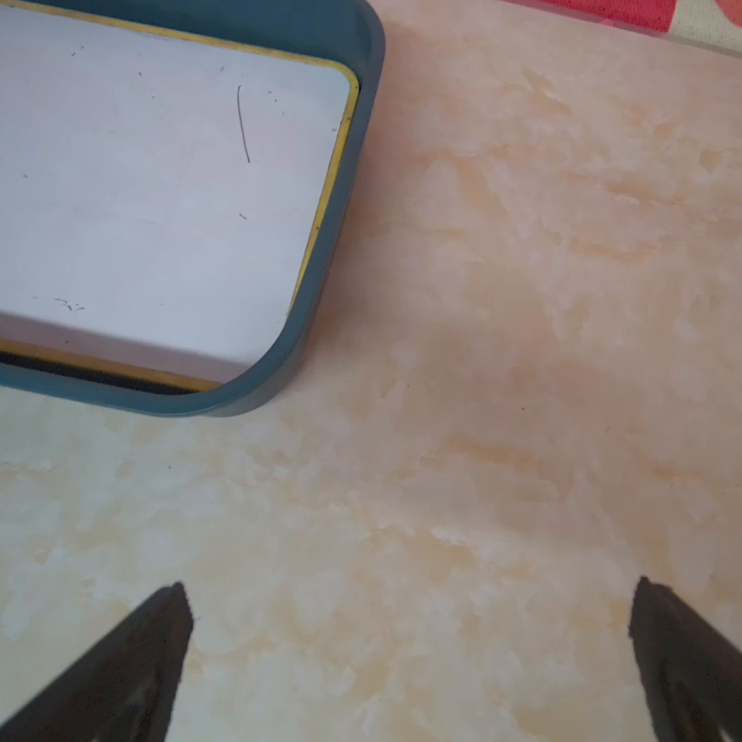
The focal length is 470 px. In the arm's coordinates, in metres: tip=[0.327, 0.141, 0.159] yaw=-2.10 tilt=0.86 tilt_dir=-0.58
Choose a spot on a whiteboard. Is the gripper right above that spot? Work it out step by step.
Whiteboard: at (58, 182)
Going straight down, the gripper lands at: (386, 587)
Offset right in the image: about -0.192 m
Offset up in the image: about 0.194 m
Image right, in the arm's axes = (cos(yaw), sin(yaw)) = (cos(-2.10), sin(-2.10)) = (-0.505, -0.863)
Image up, in the arm's axes = (-sin(yaw), cos(yaw)) = (0.863, -0.505)
Move = offset right * image right + offset up * image up = -0.192 * (-0.505, -0.863) + 0.194 * (0.863, -0.505) = (0.264, 0.068) m
Goal = tip + move = (0.327, 0.141) + (0.264, 0.068) = (0.591, 0.209) m
Length of the move = sqrt(0.264^2 + 0.068^2) = 0.273 m
Lined up (within 0.02 m)? 0.273 >= 0.02, so no
